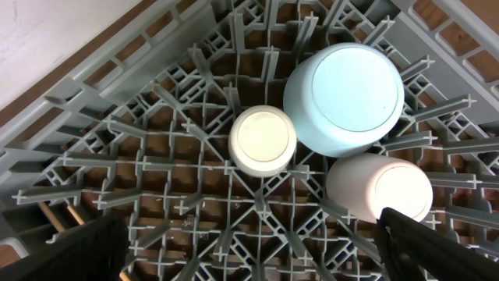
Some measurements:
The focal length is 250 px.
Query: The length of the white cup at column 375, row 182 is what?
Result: It's about 10.2 centimetres long.
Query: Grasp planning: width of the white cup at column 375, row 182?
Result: I'd say 6.2 centimetres.
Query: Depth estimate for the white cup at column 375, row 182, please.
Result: Approximately 22.0 centimetres.
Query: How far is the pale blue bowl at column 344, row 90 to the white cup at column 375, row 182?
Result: The distance is about 8.6 centimetres.
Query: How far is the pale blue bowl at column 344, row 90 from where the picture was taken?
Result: That's 23.2 centimetres.
